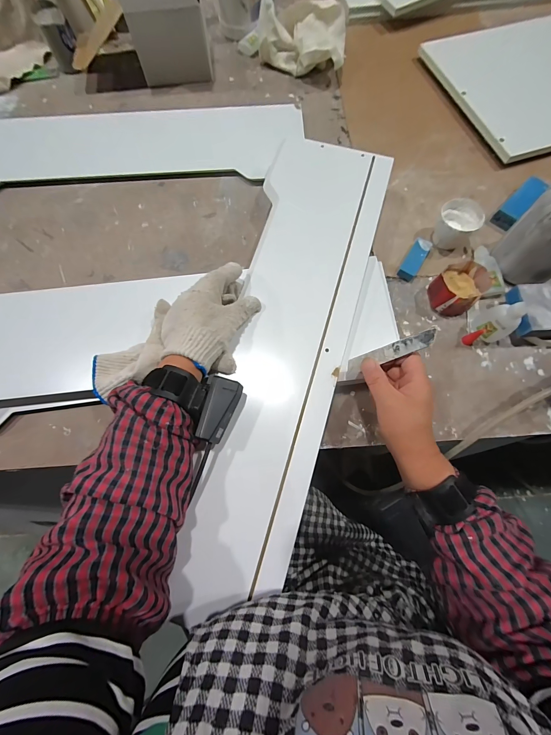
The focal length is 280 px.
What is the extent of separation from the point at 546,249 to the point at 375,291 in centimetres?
22.2

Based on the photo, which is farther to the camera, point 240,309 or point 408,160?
point 408,160

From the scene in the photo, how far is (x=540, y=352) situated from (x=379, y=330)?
0.796ft

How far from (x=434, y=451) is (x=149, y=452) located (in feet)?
0.927

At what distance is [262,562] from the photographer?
294 mm

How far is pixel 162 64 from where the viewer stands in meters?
0.566

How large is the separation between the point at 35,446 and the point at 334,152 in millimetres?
599

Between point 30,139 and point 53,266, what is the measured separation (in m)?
0.277

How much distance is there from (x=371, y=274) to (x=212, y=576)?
417 mm

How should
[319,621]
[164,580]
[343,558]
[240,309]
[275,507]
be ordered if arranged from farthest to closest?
[343,558]
[240,309]
[275,507]
[164,580]
[319,621]

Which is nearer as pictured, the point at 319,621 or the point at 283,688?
the point at 283,688

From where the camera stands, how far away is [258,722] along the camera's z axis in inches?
6.29

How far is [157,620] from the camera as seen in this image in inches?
8.85

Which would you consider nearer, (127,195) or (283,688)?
(283,688)

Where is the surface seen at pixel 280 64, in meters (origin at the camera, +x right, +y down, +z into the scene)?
(0.011, -0.621, 0.603)

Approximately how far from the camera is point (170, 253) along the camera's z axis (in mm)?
465

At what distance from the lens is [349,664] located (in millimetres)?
178

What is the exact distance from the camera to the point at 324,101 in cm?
58.0

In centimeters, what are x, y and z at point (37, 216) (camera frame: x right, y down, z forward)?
(-40.4, -25.5, 49.2)

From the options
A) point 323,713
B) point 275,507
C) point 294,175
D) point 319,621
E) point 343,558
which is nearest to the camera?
point 323,713

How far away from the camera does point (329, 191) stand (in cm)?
42.7

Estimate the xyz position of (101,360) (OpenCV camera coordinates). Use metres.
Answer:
(-0.204, -0.008, 0.335)

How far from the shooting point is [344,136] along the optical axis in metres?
0.549
